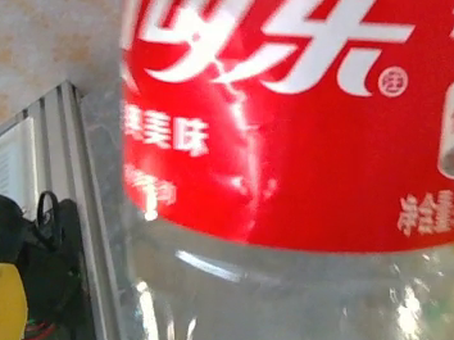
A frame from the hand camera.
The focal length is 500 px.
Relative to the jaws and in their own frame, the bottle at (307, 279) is 0.2 inches right, 0.9 inches up and 0.8 inches back.
